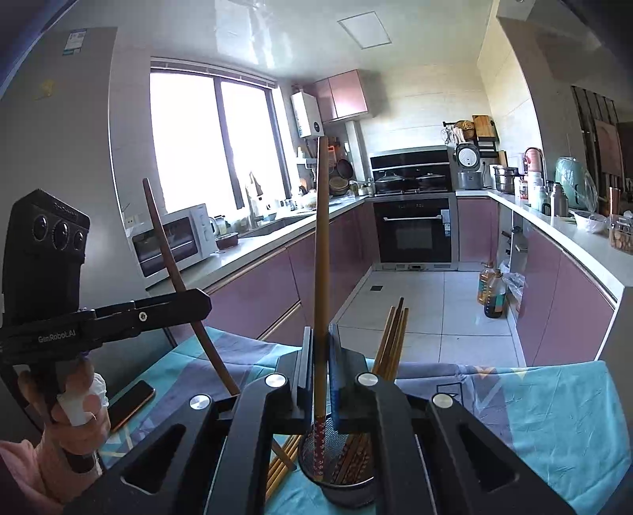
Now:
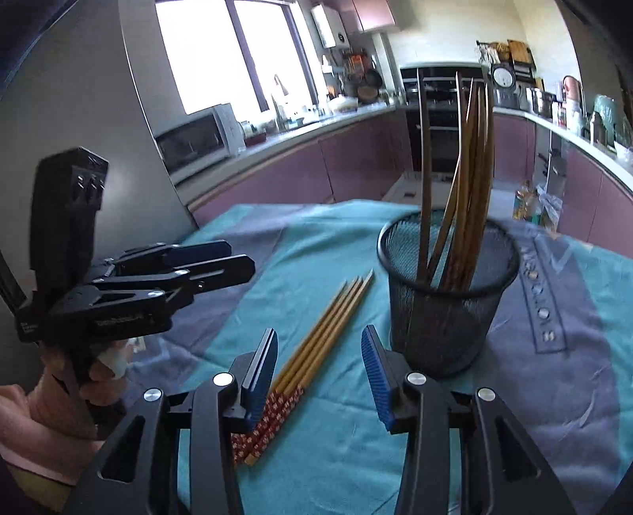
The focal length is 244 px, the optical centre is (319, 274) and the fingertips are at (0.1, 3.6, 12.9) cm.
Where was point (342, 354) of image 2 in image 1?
[284, 490]
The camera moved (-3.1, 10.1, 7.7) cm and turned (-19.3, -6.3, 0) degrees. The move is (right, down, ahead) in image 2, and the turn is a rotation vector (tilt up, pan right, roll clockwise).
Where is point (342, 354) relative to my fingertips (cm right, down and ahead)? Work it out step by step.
Match in image 1: (284, 490)
Lens distortion: too large to triangulate
Depth ≈ 19.8 cm
Right of the camera ≈ 1.9 cm
Down from the camera ≈ 6.7 cm
Offset = (right, down, depth) - fingertips = (1.9, 6.7, 19.8) - (0.1, 3.6, 12.9) = (1.8, 3.1, 6.9) cm
Between the fingers? no
